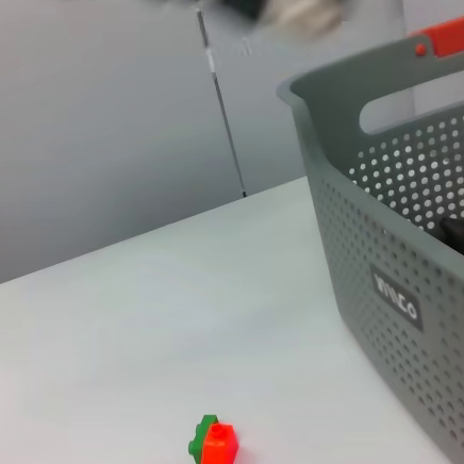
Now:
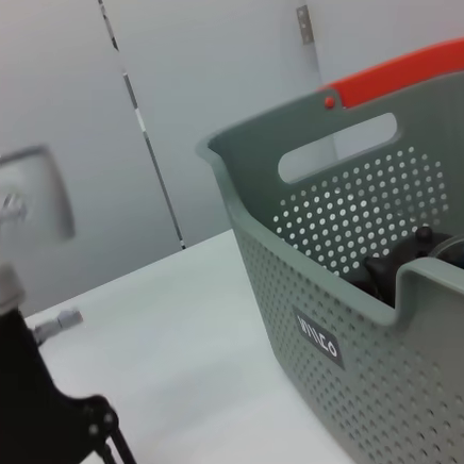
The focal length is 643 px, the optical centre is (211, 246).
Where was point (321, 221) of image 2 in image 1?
[399, 177]
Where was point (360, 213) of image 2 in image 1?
[441, 171]
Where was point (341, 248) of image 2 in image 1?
[416, 206]
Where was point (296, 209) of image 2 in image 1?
[374, 162]
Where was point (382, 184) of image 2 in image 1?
out of view
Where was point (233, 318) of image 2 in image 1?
[296, 271]
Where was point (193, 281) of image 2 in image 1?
[255, 230]
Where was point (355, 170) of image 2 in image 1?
[441, 125]
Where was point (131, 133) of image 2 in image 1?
[200, 74]
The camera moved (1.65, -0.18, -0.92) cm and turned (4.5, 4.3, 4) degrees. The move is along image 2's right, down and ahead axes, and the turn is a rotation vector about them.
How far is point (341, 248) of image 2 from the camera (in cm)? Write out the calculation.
In image 1: (416, 206)
Lens distortion: small
Corrected for the turn = (416, 206) rotated by (-4.5, -4.3, -4) degrees = (362, 245)
Parallax in x = 362 - 341 = 21 px
Pixels from centre = 362 - 211 = 151 px
Depth = (focal length * move right - pixels from centre * move ahead) / parallax = (643 * 1.65 - 151 * (-0.92)) / 21 = (1060.95 - (-138.92)) / 21 = 1199.87 / 21 = 57.1 cm
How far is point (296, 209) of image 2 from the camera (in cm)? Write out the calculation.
In image 1: (374, 162)
Lens distortion: small
Corrected for the turn = (374, 162) rotated by (-4.5, -4.3, -4) degrees = (318, 205)
Parallax in x = 318 - 296 = 22 px
Pixels from centre = 318 - 211 = 107 px
Depth = (focal length * move right - pixels from centre * move ahead) / parallax = (643 * 1.65 - 107 * (-0.92)) / 22 = (1060.95 - (-98.44)) / 22 = 1159.39 / 22 = 52.7 cm
